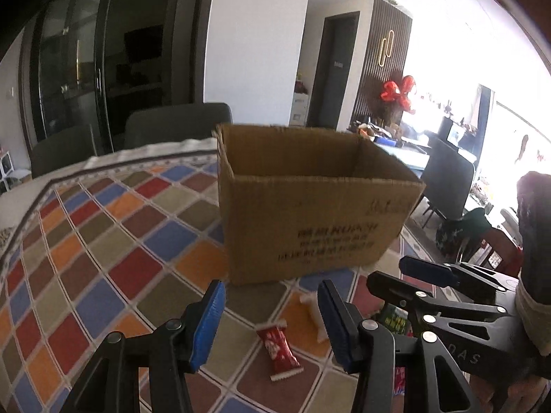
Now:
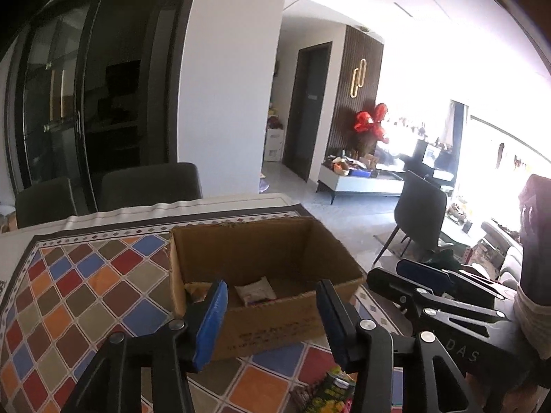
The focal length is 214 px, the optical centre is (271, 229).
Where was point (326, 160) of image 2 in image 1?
[351, 126]
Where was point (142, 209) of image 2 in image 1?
[170, 145]
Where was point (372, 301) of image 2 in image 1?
[415, 240]
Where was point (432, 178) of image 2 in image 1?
[456, 157]
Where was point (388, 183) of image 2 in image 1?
[413, 156]
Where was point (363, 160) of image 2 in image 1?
[388, 129]
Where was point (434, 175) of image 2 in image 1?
[459, 153]
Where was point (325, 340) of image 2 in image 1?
[376, 269]
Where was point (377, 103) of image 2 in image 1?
[405, 75]
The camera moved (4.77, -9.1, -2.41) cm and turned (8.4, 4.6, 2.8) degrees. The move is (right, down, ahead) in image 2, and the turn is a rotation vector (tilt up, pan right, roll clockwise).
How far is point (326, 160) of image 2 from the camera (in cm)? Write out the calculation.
Match in image 1: (351, 126)
Lens distortion: too large to triangulate
Depth by eye: about 249.4 cm
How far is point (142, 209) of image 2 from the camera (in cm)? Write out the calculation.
Match in image 1: (170, 145)
Lens distortion: too large to triangulate
Depth by eye: about 58.6 cm
